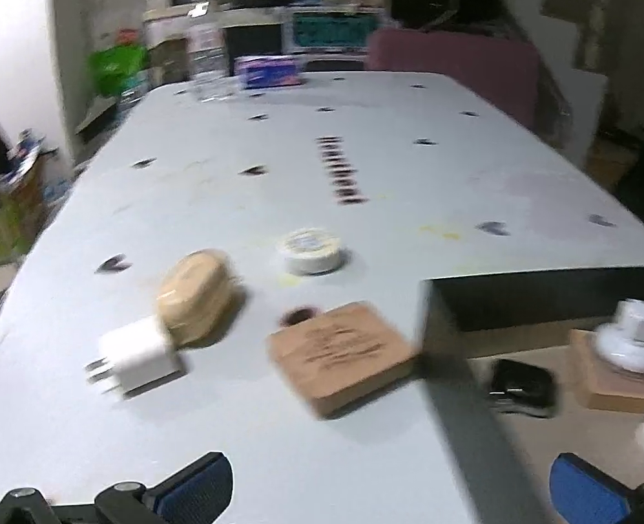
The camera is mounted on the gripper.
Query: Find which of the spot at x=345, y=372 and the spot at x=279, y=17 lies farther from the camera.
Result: spot at x=279, y=17
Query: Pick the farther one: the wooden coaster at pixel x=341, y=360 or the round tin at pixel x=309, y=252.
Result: round tin
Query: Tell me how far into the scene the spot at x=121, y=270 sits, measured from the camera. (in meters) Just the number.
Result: 0.401
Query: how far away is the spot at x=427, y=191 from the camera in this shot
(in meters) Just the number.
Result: 0.522
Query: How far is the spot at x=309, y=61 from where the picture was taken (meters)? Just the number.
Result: 1.912
